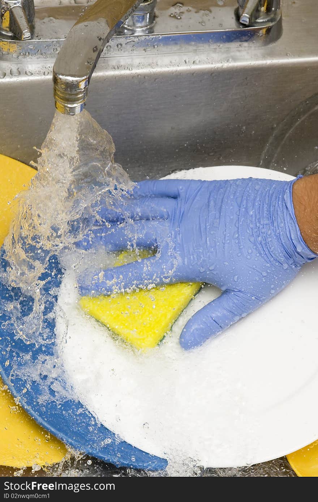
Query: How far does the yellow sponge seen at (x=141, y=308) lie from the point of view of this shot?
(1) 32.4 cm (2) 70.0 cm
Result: (2) 70.0 cm
